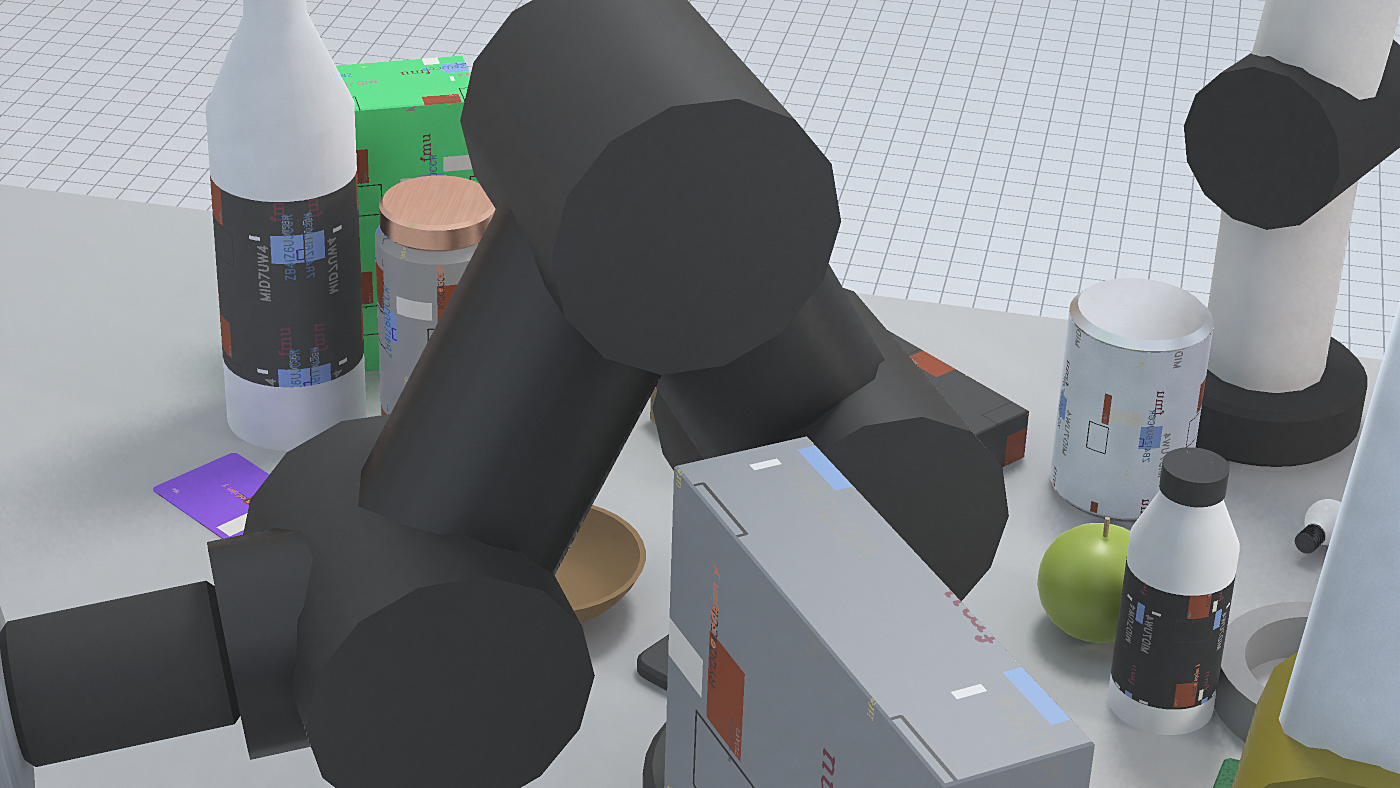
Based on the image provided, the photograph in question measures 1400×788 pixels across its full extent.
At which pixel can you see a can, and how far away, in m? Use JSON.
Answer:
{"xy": [1127, 392], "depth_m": 1.352}

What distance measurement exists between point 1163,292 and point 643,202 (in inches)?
21.11

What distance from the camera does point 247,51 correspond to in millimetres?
1332

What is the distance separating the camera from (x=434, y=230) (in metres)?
1.334

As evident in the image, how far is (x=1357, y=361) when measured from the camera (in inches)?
58.23

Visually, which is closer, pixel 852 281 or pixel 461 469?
pixel 461 469

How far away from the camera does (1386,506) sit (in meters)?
0.876

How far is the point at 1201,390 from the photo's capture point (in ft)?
4.504

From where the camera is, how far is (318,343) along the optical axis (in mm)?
1401

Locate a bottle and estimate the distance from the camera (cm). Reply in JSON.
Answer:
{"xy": [1176, 599], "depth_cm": 120.3}

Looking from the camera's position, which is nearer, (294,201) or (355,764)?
(355,764)

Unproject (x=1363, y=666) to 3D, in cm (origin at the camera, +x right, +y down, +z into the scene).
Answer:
(22.6, 9.3, 90.5)

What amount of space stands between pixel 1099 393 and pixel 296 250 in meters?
0.419

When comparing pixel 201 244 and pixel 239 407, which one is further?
pixel 201 244

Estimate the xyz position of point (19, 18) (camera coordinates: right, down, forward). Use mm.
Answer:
(-983, -542, 3833)

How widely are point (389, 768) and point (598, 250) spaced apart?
0.208 metres

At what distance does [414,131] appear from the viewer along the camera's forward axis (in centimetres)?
143.6

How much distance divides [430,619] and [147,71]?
9.445ft

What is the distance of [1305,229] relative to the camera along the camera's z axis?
1395 mm
